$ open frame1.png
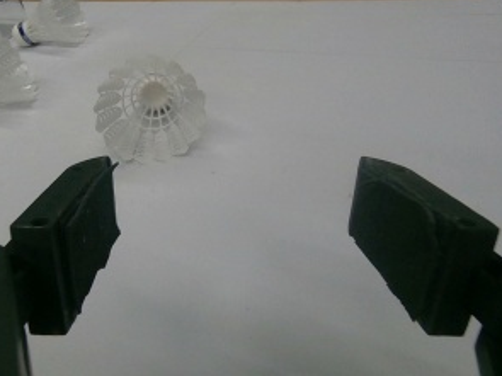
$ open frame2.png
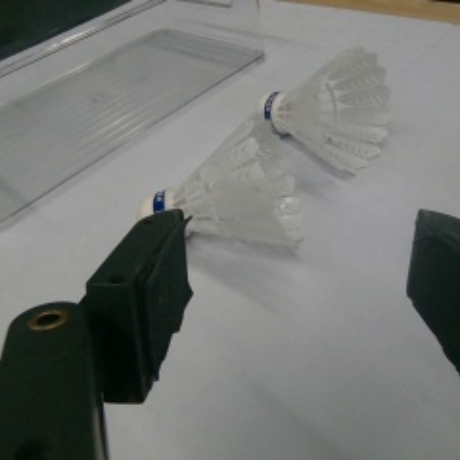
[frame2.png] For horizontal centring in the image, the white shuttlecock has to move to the left.
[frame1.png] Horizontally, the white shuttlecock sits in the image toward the left.
